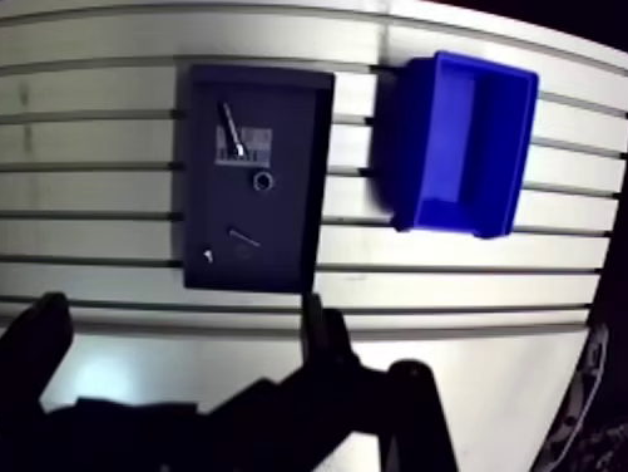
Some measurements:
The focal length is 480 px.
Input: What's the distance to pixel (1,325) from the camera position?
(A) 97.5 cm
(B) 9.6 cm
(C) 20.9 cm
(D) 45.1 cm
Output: D
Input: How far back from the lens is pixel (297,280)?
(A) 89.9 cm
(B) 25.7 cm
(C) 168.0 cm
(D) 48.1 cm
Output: D
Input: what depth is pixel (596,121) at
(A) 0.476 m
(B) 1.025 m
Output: A
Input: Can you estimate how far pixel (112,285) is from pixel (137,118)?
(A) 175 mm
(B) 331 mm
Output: A
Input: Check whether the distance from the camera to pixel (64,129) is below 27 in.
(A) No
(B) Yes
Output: B
